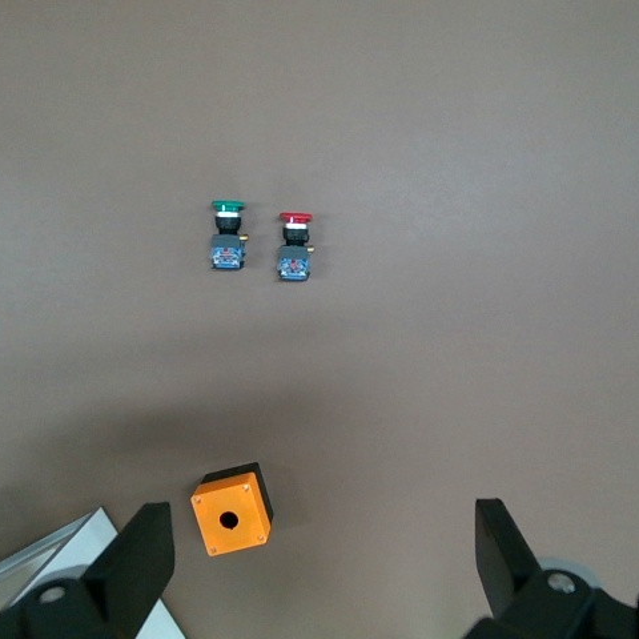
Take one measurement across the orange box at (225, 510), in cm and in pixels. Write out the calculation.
Physical size ≈ 8.4 cm
Edge pixels: (196, 518), (267, 501)
Size in pixels = √((267 - 196)² + (518 - 501)²) = 73 px
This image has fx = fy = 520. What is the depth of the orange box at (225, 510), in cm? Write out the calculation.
Depth = focal length · physical size / size in pixels = 520 · 8.4 / 73 = 59.8 cm
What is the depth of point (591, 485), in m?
0.675
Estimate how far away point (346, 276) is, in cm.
63.1
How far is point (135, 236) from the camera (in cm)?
62.0
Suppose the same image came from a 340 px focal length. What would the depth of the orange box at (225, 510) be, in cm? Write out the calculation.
Depth = focal length · physical size / size in pixels = 340 · 8.4 / 73 = 39.1 cm
